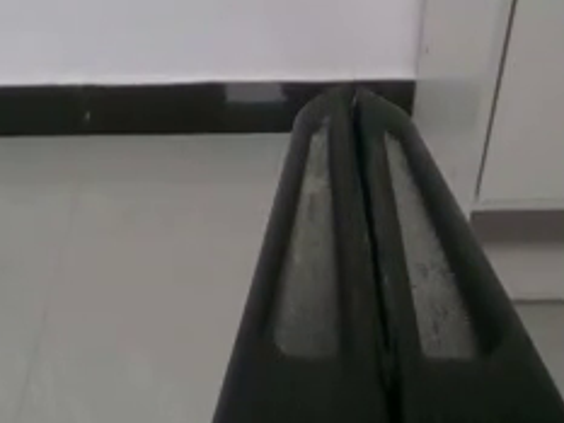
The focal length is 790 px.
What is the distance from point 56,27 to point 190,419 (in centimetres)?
46.5

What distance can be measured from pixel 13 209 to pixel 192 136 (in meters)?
0.230

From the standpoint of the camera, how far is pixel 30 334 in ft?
2.610

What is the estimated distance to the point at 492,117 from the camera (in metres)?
0.643

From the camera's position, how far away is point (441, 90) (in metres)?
0.789

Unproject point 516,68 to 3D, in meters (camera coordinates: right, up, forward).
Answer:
(0.182, 0.111, 0.610)

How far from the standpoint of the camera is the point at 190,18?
35.22 inches

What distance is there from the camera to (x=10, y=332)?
0.798 meters

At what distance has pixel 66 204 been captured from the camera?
2.996 ft

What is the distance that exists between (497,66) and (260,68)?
392mm

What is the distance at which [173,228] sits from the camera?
0.890 meters

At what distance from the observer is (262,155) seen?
0.967 metres

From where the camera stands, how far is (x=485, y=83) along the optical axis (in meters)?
0.624

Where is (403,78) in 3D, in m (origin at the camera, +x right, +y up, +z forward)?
(0.146, 0.163, 0.958)

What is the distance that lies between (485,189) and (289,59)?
334 mm

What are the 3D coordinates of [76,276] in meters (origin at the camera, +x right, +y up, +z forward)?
(-0.219, -0.068, 0.845)

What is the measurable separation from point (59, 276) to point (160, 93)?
0.254 meters
